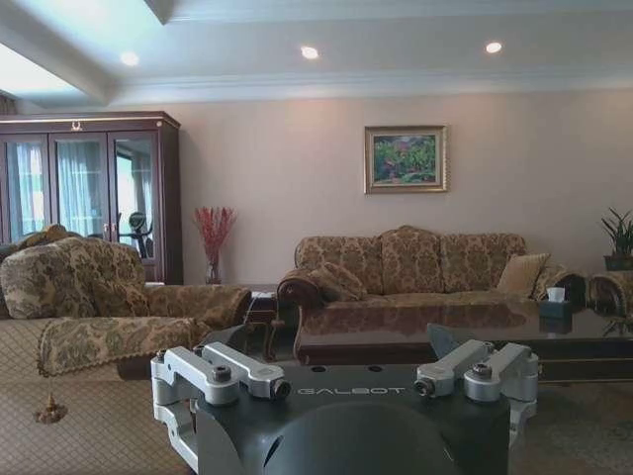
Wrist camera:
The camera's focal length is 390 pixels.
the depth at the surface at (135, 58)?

333.9 centimetres.

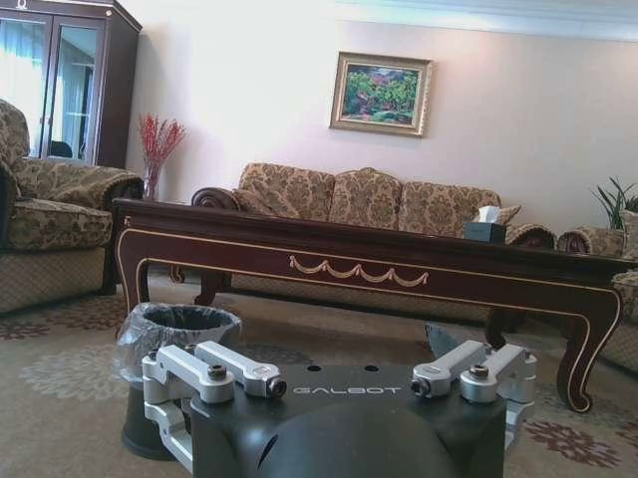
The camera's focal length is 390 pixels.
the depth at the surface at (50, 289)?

161.7 centimetres.

